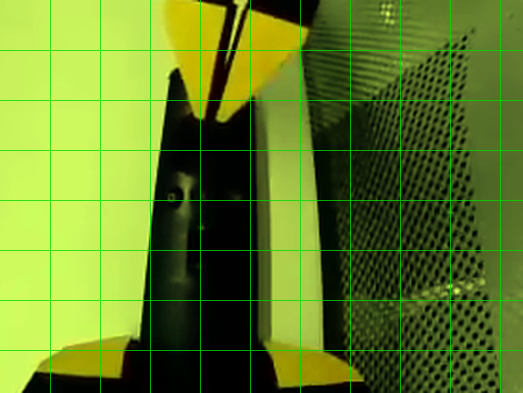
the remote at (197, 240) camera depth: 14 cm
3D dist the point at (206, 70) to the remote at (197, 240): 6 cm
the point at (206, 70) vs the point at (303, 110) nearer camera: the point at (206, 70)
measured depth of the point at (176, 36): 13 cm
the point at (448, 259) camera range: 16 cm
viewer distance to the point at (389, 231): 18 cm
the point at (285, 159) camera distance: 17 cm
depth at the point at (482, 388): 13 cm
